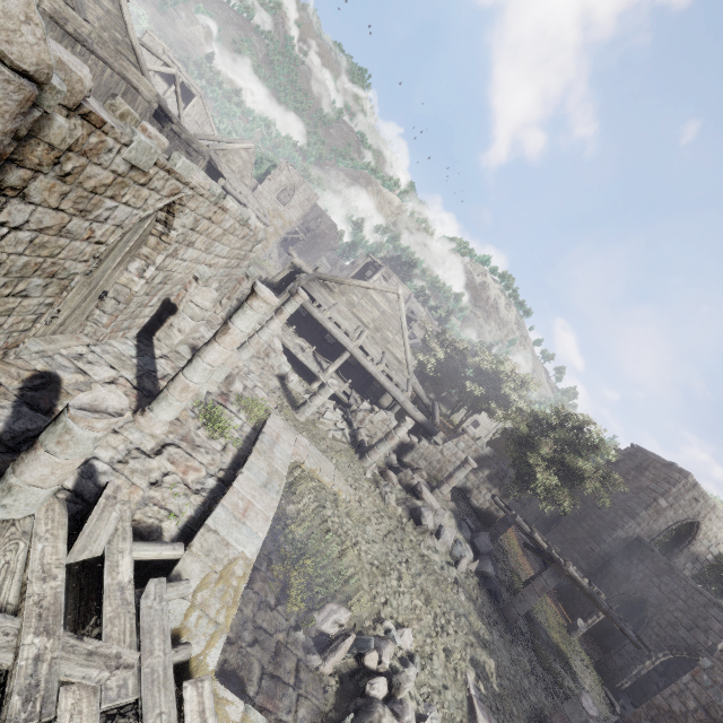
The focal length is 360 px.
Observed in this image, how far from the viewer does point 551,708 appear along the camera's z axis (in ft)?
39.1

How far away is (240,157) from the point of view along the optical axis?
102 ft

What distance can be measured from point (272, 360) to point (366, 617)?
11.3 m

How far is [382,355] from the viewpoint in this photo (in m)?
21.2

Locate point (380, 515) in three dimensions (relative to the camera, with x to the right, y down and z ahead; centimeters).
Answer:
(68, 562, 1318)

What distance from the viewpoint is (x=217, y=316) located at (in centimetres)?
1666

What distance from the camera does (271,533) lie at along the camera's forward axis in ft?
29.0

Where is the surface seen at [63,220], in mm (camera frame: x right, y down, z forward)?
(-4185, -1977, 5082)

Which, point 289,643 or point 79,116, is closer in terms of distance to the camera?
point 79,116

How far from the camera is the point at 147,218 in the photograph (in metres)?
7.27

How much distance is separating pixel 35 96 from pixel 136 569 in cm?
592

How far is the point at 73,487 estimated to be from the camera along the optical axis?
5688 mm

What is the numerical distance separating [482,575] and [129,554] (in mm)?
13675

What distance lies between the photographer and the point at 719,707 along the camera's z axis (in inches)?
391

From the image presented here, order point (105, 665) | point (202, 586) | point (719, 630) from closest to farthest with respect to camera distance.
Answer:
1. point (105, 665)
2. point (202, 586)
3. point (719, 630)

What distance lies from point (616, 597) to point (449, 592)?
14.5 m

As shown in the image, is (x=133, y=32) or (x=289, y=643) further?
(x=133, y=32)

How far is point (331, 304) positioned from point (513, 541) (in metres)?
17.2

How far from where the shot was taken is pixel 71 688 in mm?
3619

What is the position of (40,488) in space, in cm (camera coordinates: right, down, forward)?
(-386, 153, 434)

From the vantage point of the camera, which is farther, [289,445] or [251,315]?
[289,445]

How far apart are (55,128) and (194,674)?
6748mm

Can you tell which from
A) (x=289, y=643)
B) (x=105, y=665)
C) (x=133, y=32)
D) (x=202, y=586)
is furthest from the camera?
(x=133, y=32)
